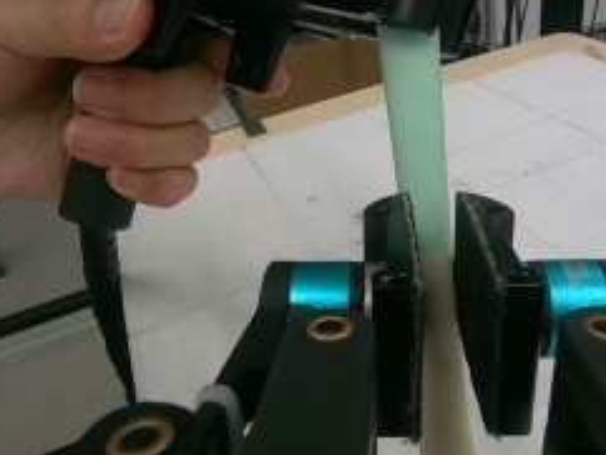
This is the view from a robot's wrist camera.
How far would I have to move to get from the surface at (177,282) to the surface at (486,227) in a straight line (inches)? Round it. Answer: 12 inches.
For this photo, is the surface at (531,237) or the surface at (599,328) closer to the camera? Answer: The surface at (599,328).
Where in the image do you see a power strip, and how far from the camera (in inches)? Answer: I'd need a view that shows the power strip, and this one doesn't.
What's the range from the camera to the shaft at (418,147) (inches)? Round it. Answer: 4 inches.
